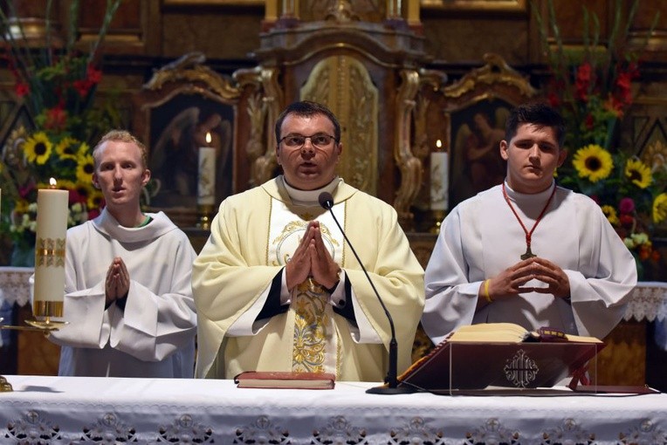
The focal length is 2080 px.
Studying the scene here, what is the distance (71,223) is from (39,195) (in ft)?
19.6

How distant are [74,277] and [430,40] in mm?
7000

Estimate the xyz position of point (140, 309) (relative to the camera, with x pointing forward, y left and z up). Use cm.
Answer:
(852, 79, -36)

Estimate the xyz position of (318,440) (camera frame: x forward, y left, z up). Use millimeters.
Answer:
(6138, 45, -642)

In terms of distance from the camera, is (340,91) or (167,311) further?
(340,91)

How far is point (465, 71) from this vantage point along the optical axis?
580 inches

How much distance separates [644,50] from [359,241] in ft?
22.9

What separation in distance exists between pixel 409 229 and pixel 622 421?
7469 millimetres

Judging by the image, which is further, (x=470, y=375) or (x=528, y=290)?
(x=528, y=290)

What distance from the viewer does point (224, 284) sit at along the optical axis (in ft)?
25.7

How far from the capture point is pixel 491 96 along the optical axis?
14.2 metres

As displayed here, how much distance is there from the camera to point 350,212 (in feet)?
27.6

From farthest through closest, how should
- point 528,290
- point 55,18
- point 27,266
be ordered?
point 55,18 → point 27,266 → point 528,290

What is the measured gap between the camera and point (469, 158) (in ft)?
46.6

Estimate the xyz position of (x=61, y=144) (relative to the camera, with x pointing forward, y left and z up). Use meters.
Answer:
(12.97, 1.69, 0.49)

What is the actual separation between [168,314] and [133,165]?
0.68 metres

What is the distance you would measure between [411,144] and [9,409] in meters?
7.89

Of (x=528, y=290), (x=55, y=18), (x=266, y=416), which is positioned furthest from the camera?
(x=55, y=18)

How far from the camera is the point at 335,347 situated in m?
7.97

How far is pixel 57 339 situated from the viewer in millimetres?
8371

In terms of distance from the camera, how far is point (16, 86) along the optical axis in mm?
14149

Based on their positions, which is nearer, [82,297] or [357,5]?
[82,297]

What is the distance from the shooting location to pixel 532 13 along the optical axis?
1525 centimetres
